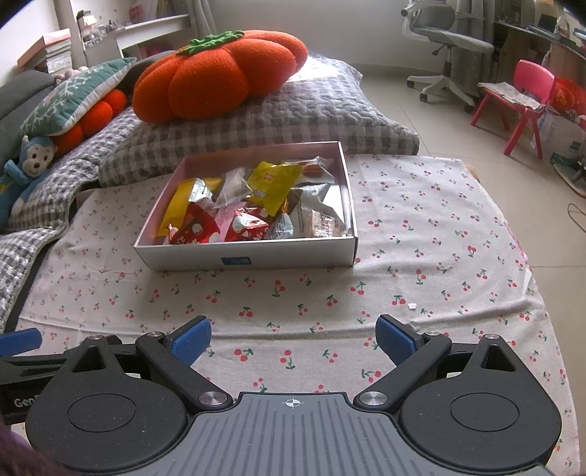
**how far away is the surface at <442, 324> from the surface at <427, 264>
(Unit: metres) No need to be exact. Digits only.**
0.07

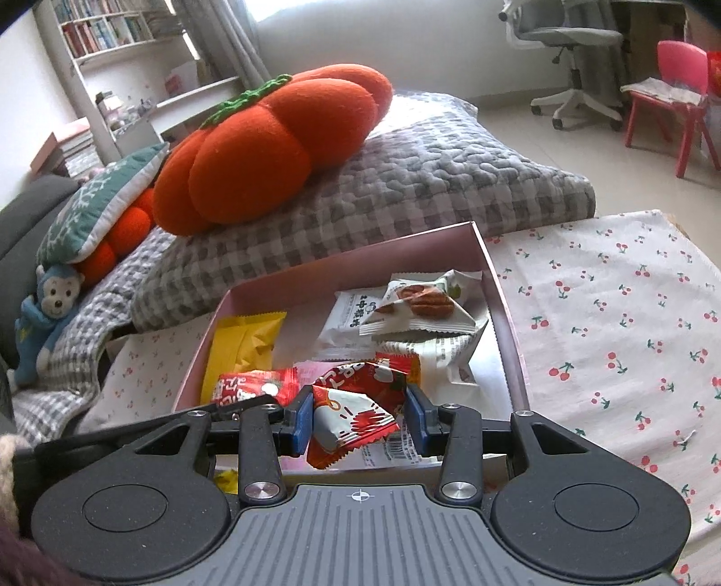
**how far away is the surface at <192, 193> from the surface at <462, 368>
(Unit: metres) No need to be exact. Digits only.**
0.33

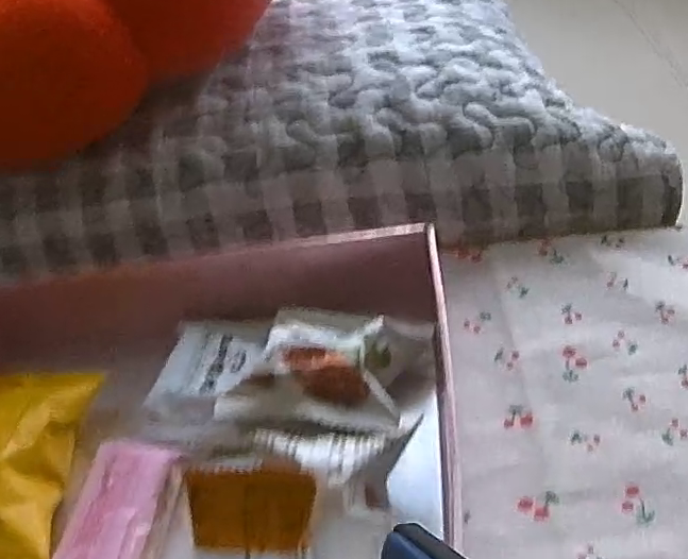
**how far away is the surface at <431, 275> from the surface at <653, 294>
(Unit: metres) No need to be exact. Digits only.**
0.12

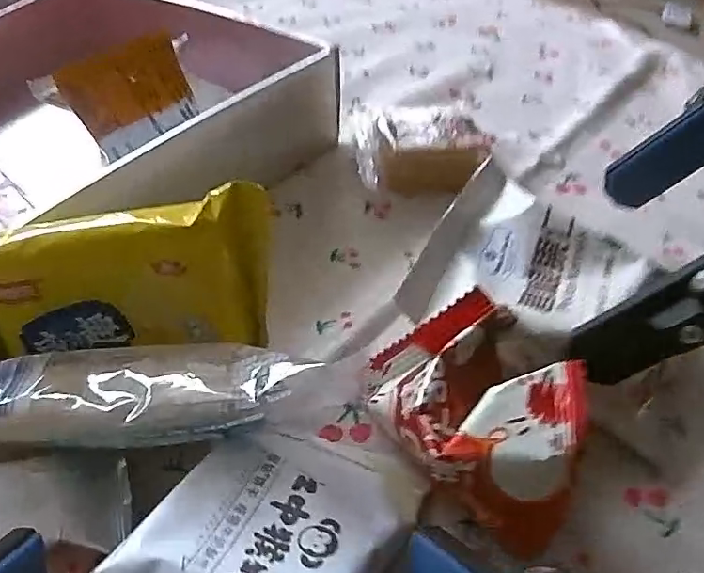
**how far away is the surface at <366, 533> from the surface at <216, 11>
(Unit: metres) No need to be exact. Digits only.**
0.25

